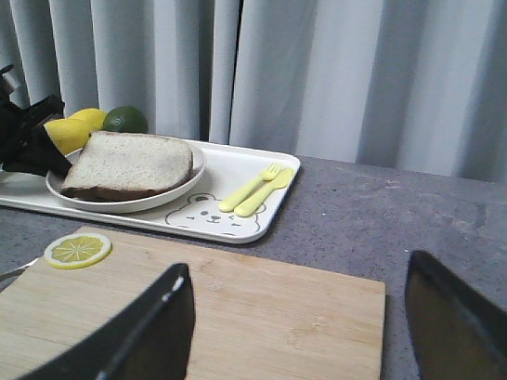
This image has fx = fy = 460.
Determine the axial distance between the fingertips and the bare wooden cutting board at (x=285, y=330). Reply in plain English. About 0.205 meters along the axis.
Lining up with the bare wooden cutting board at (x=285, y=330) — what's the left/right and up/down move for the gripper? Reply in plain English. 0.012 meters to the left and 0.185 meters down, then it's aligned.
